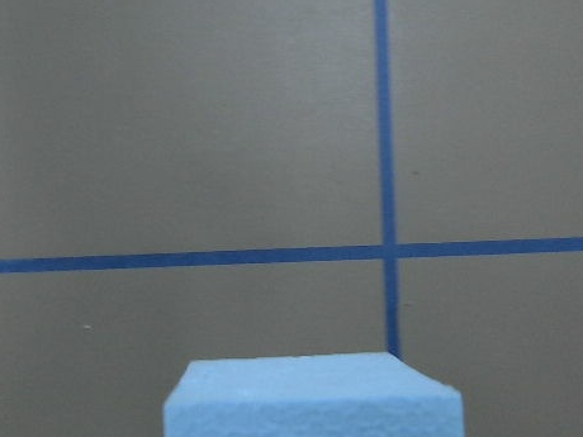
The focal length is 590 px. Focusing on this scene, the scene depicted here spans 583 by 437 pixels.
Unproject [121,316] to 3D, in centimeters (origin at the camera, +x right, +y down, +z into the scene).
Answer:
(-11.7, 6.7, 39.5)

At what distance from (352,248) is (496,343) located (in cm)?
11.5

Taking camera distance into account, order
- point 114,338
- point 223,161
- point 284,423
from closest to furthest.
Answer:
point 284,423 < point 114,338 < point 223,161

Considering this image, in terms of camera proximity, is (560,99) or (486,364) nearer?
(486,364)

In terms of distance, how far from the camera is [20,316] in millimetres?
391

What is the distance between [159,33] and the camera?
1.416 feet

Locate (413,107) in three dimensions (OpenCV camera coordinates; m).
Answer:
(0.088, -0.081, 0.432)

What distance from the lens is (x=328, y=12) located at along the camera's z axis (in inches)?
17.38

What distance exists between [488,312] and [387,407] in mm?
298

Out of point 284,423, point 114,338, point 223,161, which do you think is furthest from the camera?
point 223,161

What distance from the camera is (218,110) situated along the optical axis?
42.4cm

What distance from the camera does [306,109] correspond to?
427 millimetres

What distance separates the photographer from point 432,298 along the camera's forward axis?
409mm

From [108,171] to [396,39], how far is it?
0.232 meters

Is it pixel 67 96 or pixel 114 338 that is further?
pixel 67 96

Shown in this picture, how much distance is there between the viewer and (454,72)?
0.438 m

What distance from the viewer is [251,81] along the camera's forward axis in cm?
42.9

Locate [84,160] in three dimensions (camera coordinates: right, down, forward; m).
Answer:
(-0.148, -0.042, 0.412)

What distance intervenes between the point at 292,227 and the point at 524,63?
0.210 m

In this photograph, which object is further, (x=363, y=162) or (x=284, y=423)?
(x=363, y=162)

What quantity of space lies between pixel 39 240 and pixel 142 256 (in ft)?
0.240

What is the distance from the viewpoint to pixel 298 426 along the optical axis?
0.435ft

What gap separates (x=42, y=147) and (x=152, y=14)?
0.421 ft
